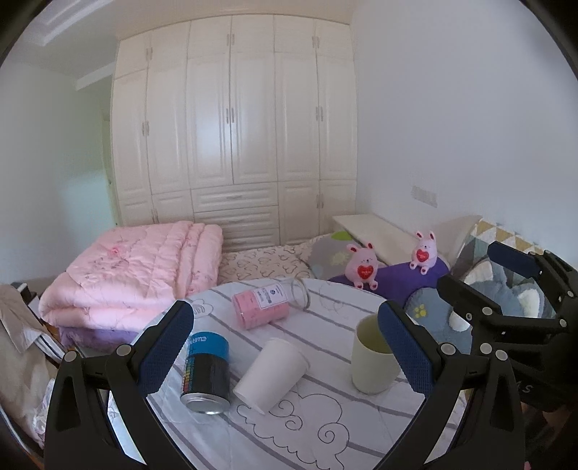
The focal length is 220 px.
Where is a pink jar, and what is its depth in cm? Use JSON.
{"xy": [266, 304], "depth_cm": 36.5}
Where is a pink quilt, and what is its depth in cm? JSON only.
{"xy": [131, 274], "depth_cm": 81.8}
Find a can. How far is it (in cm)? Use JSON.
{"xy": [205, 380], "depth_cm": 21.4}
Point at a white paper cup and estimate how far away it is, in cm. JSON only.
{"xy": [280, 364], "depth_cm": 24.4}
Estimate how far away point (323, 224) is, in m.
2.170
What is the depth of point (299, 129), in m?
1.815
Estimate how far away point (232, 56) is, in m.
1.450
